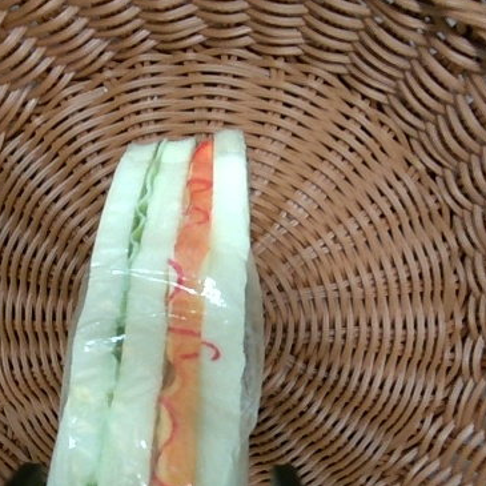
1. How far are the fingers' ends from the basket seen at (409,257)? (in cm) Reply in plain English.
That's about 13.2 cm.
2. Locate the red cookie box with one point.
I don't see the red cookie box anywhere in the frame.
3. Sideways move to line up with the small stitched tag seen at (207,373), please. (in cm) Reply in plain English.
I don't see a small stitched tag.
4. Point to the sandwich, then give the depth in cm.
(161,393), 13.8 cm
